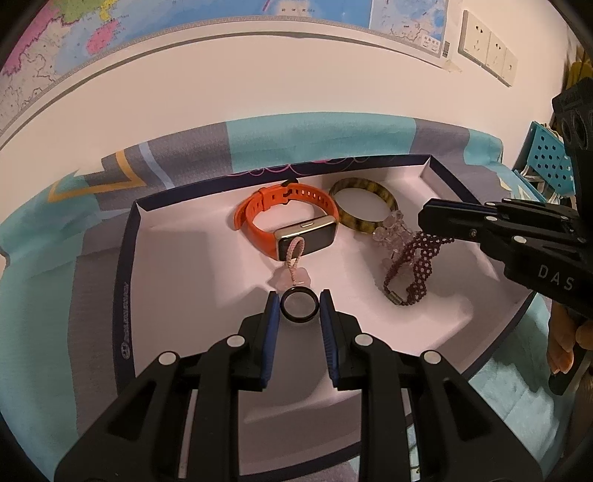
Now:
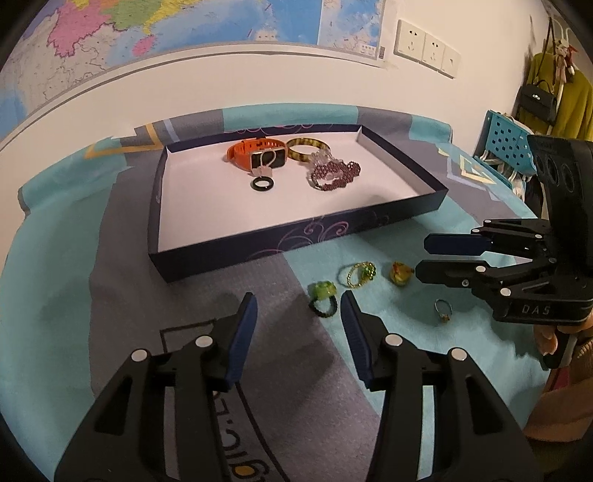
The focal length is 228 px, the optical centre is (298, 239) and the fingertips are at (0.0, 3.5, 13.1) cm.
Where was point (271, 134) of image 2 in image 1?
[307, 174]
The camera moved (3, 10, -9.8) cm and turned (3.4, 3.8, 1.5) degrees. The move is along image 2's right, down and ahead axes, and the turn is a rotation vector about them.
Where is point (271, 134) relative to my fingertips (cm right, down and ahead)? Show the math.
In image 1: (307, 174)
Lens distortion: too large to triangulate
Estimated depth ≈ 28.9 cm
Right of the camera ≈ -3.6 cm
Down from the camera ≈ -14.5 cm
From the fingertips = (right, down, depth) - fingertips = (-3.6, -14.5, 28.9) - (0.0, 3.5, 13.1) = (-3.6, -18.0, 15.8) cm
Between the fingers? no
